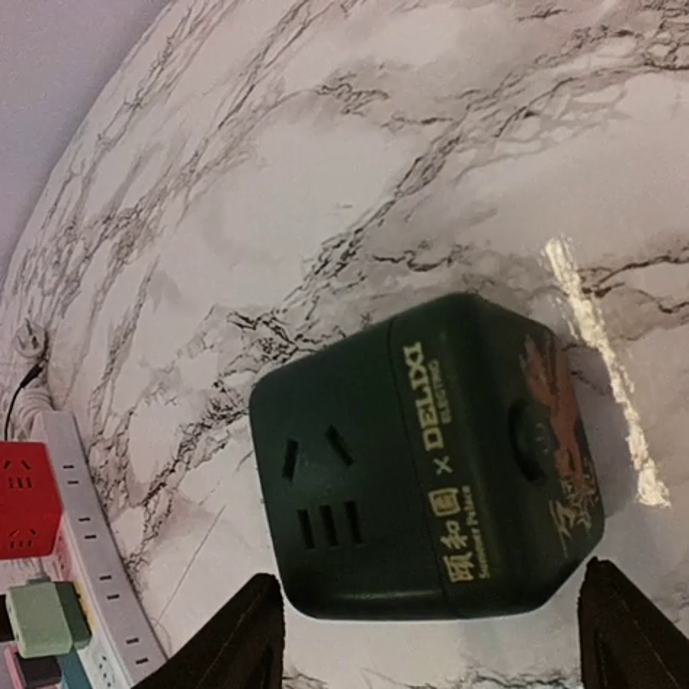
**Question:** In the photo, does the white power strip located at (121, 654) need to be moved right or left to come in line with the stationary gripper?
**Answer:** right

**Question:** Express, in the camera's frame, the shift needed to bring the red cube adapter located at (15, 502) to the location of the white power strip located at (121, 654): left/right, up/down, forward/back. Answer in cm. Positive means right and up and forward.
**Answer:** 7.7, -7.6, -1.6

